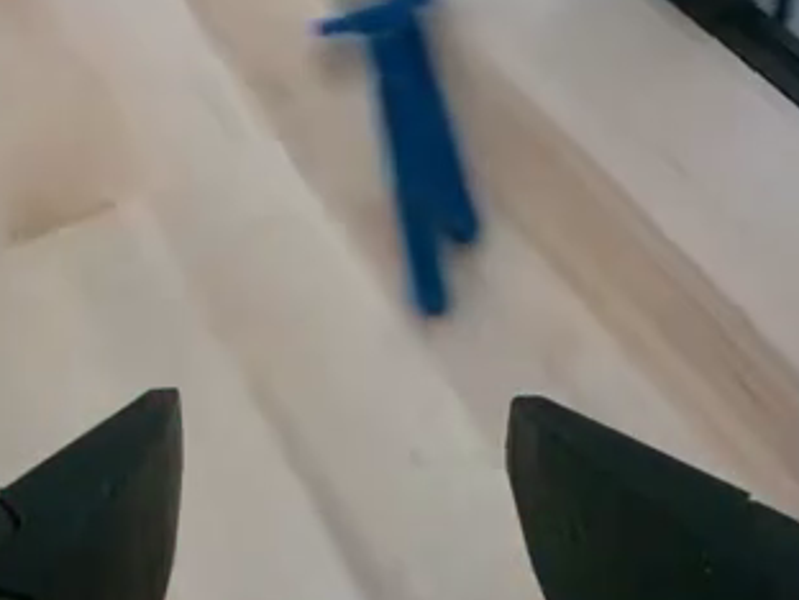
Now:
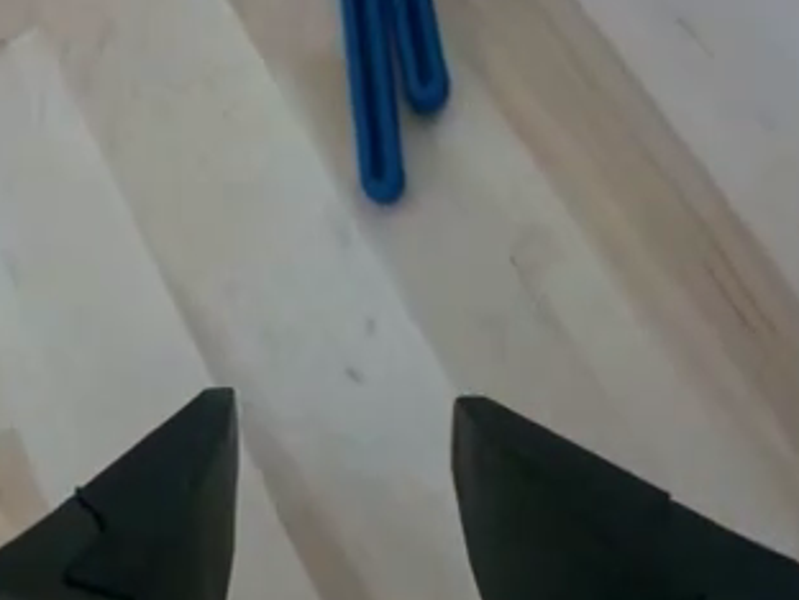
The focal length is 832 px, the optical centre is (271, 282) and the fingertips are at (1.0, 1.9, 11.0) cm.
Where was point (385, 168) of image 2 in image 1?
[431, 290]
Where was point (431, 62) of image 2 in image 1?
[465, 204]
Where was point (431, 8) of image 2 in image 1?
[463, 165]
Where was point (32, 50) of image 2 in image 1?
[134, 206]
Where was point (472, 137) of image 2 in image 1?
[506, 263]
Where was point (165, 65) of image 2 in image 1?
[241, 214]
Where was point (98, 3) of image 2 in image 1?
[184, 168]
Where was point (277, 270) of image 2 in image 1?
[343, 374]
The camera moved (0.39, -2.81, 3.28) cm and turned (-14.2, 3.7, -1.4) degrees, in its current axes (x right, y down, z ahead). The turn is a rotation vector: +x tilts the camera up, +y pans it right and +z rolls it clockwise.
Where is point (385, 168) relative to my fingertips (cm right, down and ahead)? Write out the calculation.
Same point in image 1: (431, 290)
Lens distortion: small
Without the rotation = (431, 290) rotated by (14.2, -3.7, 1.4) degrees = (382, 84)
Parallax in y = 84 - 168 = -84 px
Pixels from centre = 84 - 282 = -198 px
Depth = (focal length * move down - pixels from centre * move ahead) / parallax = (832 * (-2.81) - (-198) * 3.28) / (-84) = (-2337.92 - (-649.44)) / (-84) = -1688.48 / (-84) = 20.1 cm
Right of the camera = (x - centre x) * depth / focal length = (385 - 271) * 20.1 / 832 = 2.8 cm
Down from the camera = (y - centre y) * depth / focal length = (168 - 282) * 20.1 / 832 = -2.8 cm
Offset = (right, down, depth) - fingertips = (2.8, -2.8, 20.1) - (1.0, 1.9, 11.0) = (1.8, -4.7, 9.1) cm
If I closed now, would that point be between the fingertips? no
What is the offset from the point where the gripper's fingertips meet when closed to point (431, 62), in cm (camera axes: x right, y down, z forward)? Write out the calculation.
Same point in image 1: (465, 204)
Lens distortion: small
Without the rotation = (465, 204) rotated by (14.2, -3.7, 1.4) degrees = (422, -7)
Parallax in y = -7 - 62 = -69 px
Pixels from centre = -7 - 282 = -289 px
Depth = (focal length * move down - pixels from centre * move ahead) / parallax = (832 * (-2.81) - (-289) * 3.28) / (-69) = (-2337.92 - (-947.92)) / (-69) = -1390 / (-69) = 20.1 cm
Right of the camera = (x - centre x) * depth / focal length = (431 - 271) * 20.1 / 832 = 3.9 cm
Down from the camera = (y - centre y) * depth / focal length = (62 - 282) * 20.1 / 832 = -5.3 cm
Offset = (right, down, depth) - fingertips = (3.9, -5.3, 20.1) - (1.0, 1.9, 11.0) = (2.9, -7.2, 9.1) cm
If I closed now, would that point be between the fingertips? no
